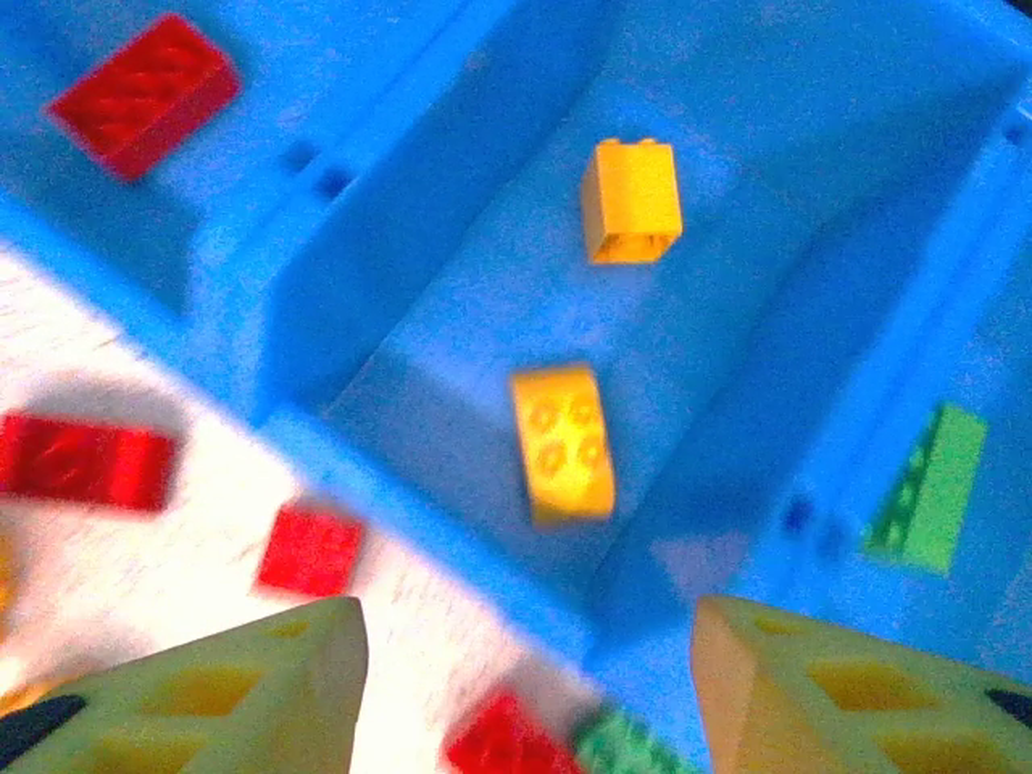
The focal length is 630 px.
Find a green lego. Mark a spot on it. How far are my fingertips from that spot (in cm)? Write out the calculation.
Where the fingertips would meet: pixel (527, 628), depth ~ 9.3 cm
Green lego: pixel (923, 489), depth ~ 24.0 cm
Ahead = object depth - fingertip depth = 24.0 - 9.3 = 14.7 cm
Right of the fingertips ~ 15.4 cm
Down from the fingertips ~ 0.2 cm
Straight-line distance = sqrt(ahead**2 + right**2 + down**2) = sqrt(14.7**2 + 15.4**2 + 0.2**2) = 21.3 cm
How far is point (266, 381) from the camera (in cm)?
18.8
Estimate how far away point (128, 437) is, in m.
0.229
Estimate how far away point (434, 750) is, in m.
0.238
